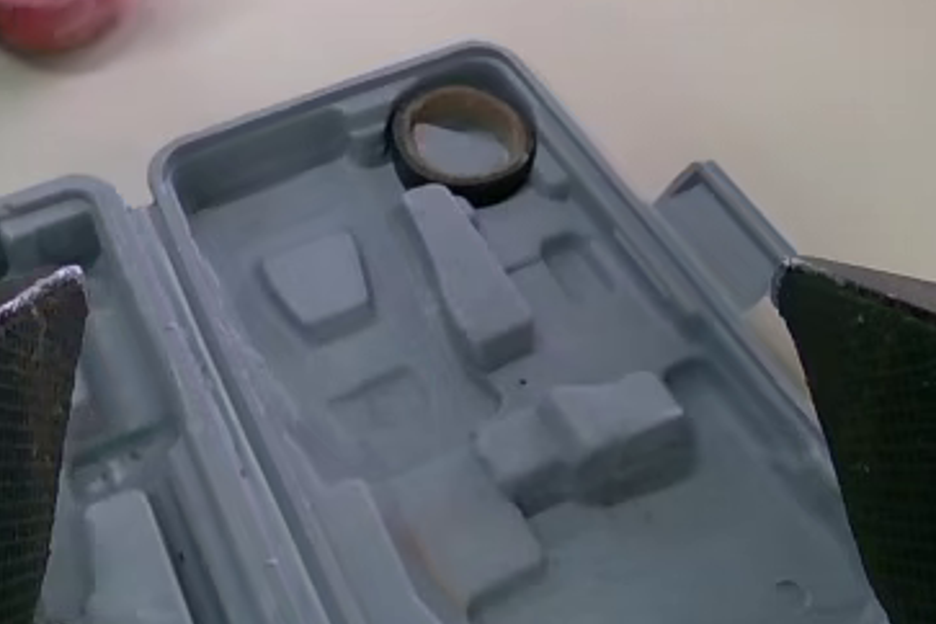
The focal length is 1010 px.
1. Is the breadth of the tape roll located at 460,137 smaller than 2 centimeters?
no
